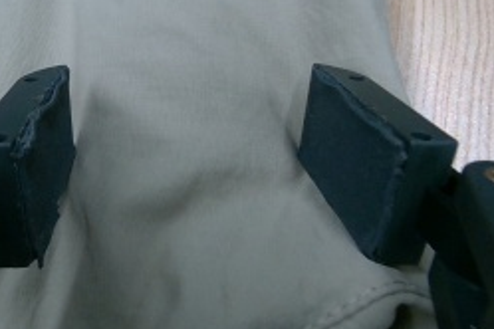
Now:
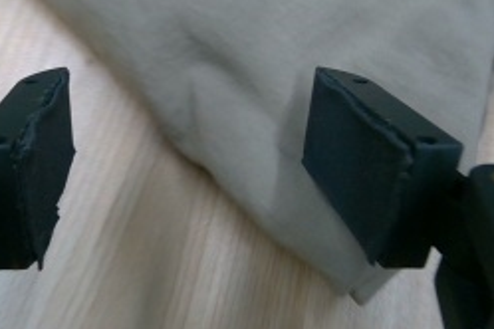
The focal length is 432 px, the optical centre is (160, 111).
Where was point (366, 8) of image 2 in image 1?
out of view
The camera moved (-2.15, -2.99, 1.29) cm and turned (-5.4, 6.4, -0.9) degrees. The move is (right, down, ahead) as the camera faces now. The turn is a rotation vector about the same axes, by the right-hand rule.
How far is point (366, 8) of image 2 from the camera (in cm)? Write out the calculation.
Match in image 1: out of view, so can't triangulate
Depth by eye: about 13.5 cm
